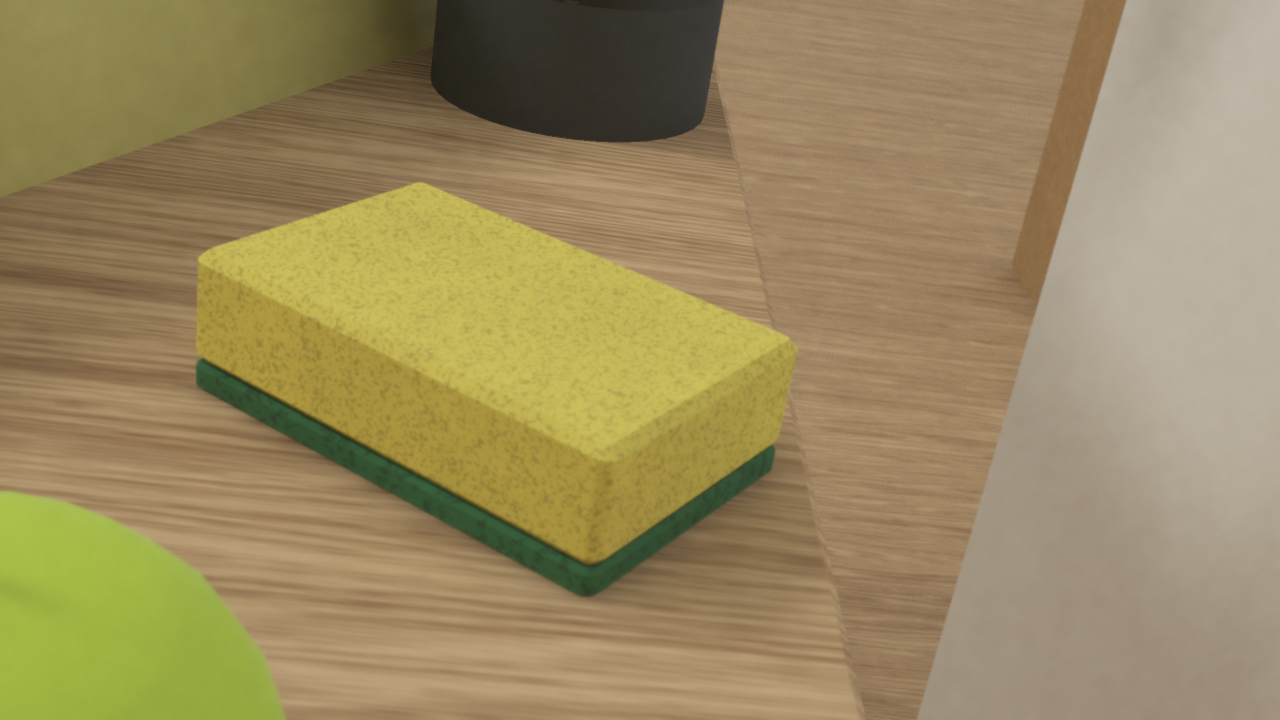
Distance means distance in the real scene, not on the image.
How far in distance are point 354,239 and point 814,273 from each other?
6.626 feet

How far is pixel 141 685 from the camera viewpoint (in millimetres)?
141

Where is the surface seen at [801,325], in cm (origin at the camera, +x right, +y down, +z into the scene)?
(22.0, -4.7, 212.9)

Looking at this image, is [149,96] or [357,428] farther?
[149,96]

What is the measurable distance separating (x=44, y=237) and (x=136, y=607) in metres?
0.227

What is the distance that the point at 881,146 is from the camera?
287.4 centimetres

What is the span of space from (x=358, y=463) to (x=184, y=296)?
0.079 metres

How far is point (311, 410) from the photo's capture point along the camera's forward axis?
28.4 centimetres

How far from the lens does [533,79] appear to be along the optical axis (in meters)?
0.454

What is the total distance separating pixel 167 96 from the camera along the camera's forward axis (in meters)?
0.409

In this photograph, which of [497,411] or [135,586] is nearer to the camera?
[135,586]

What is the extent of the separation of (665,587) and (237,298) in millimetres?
95

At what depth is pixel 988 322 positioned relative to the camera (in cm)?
223.1

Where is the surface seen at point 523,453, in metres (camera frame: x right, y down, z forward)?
(-0.019, 0.015, 0.256)

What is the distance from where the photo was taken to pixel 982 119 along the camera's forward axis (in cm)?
312.3

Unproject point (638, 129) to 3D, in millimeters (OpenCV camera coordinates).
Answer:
(0, -69, 466)

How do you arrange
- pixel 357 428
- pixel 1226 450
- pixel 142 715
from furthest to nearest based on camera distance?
pixel 1226 450 > pixel 357 428 > pixel 142 715

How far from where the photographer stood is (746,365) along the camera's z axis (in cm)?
28.1

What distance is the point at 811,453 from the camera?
1.819m

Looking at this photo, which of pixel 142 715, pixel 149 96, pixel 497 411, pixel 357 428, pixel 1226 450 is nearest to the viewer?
pixel 142 715

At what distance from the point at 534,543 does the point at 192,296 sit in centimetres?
11.7

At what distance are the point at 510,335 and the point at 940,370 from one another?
1839mm
